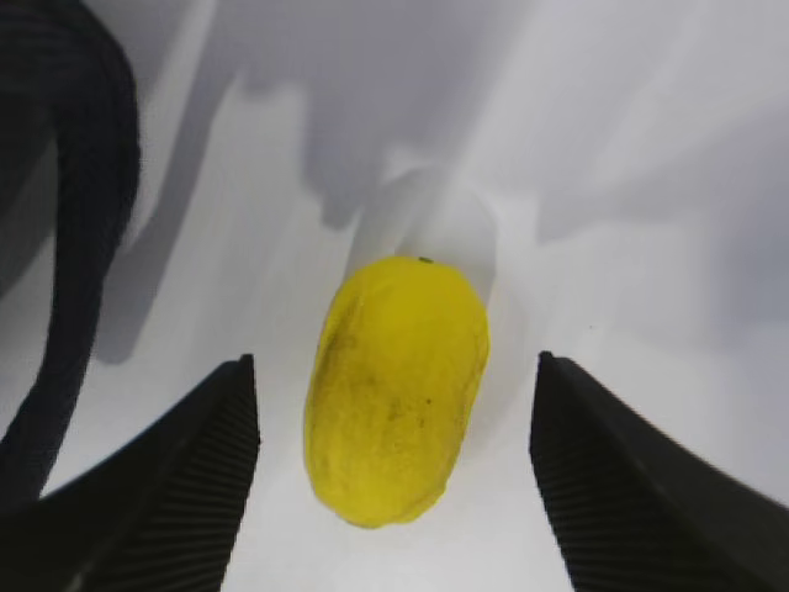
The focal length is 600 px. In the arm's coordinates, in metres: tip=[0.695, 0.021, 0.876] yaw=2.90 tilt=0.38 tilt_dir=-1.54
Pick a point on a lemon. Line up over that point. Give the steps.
Lemon: pixel (397, 390)
Where the gripper would land: (398, 378)
Offset right in the image: about 0.000 m
Offset up in the image: about -0.003 m
Image right, in the arm's axes = (cos(yaw), sin(yaw)) = (cos(2.90), sin(2.90)) = (-0.971, 0.239)
Image up, in the arm's axes = (-sin(yaw), cos(yaw)) = (-0.239, -0.971)
Move = offset right * image right + offset up * image up = 0.000 * (-0.971, 0.239) + (-0.003) * (-0.239, -0.971) = (0.001, 0.003) m
New position = tip + move = (0.695, 0.021) + (0.001, 0.003) = (0.696, 0.024) m
Length of the move = sqrt(0.001^2 + 0.003^2) = 0.003 m
Lined up before the move (within 0.02 m)? 0.003 < 0.02, so yes
